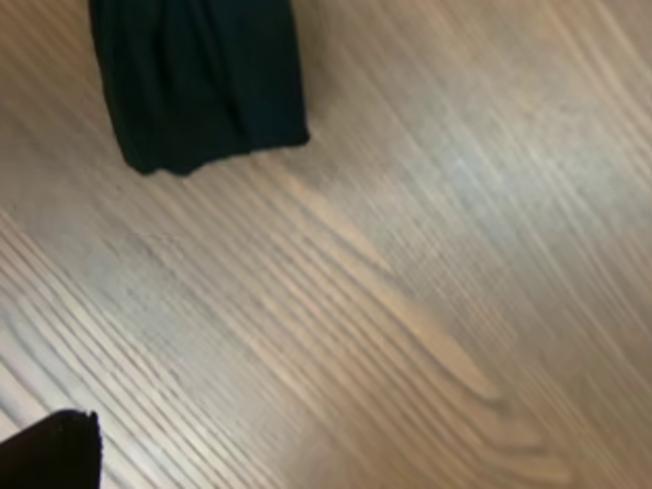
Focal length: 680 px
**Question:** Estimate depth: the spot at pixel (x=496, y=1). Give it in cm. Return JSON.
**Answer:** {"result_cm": 30.8}

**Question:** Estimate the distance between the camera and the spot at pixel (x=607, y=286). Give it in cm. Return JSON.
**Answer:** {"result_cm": 34.5}

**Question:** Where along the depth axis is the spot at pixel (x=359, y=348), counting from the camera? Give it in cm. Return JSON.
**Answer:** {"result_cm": 35.3}

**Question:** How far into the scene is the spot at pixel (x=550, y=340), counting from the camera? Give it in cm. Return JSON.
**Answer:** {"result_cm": 35.3}

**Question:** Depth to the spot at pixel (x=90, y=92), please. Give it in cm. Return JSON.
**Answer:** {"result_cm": 32.0}

